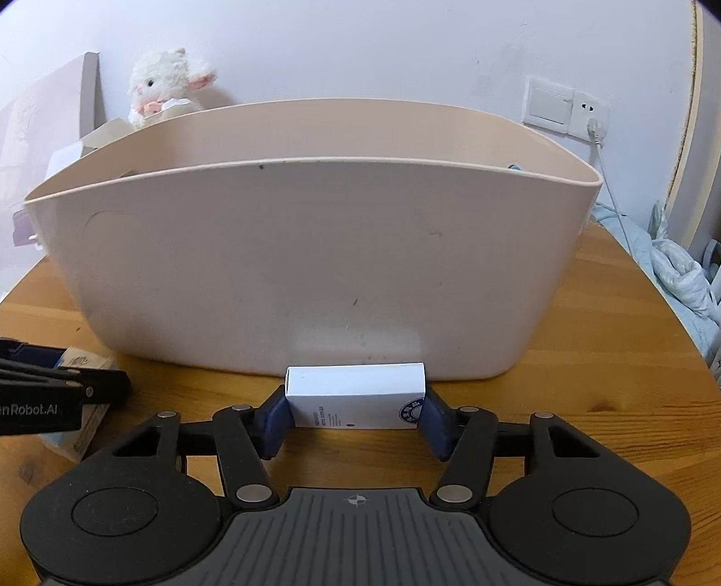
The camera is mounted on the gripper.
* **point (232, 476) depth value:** 6.0 cm
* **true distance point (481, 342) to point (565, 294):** 15.4 cm
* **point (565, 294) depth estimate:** 24.3 cm
